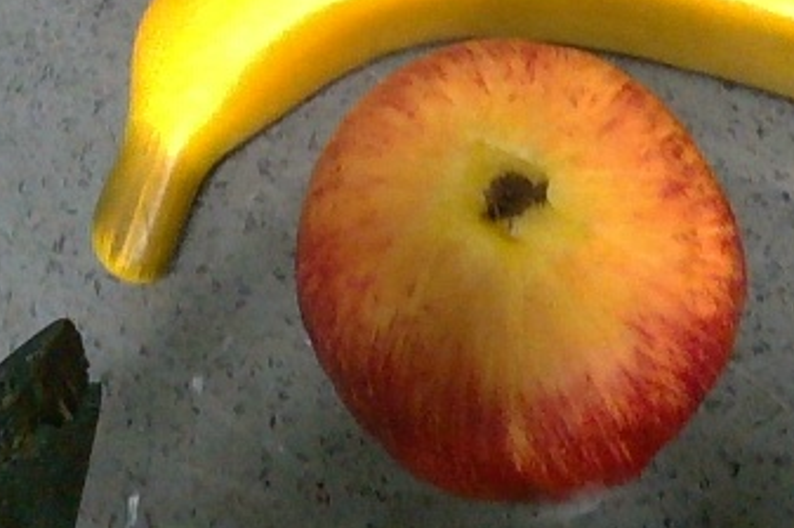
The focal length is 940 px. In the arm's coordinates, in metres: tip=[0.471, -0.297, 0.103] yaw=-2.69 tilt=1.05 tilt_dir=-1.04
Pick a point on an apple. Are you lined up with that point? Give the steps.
Apple: pixel (519, 267)
Going straight down, the gripper lands at: (464, 383)
Offset right in the picture ≈ 0.007 m
Offset up in the picture ≈ 0.015 m
Picture right, in the arm's axes = (cos(yaw), sin(yaw)) = (cos(-2.69), sin(-2.69)) = (-0.900, -0.436)
Picture up, in the arm's axes = (-sin(yaw), cos(yaw)) = (0.436, -0.900)
Move = offset right · picture right + offset up · picture up = 0.007 · (-0.900, -0.436) + 0.015 · (0.436, -0.900) = (0.000, -0.017) m
Goal = tip + move = (0.471, -0.297) + (0.000, -0.017) = (0.471, -0.314) m
Length of the move = √(0.000² + (-0.017)²) = 0.017 m
Lined up (within 0.02 m)? 0.017 < 0.02, so yes
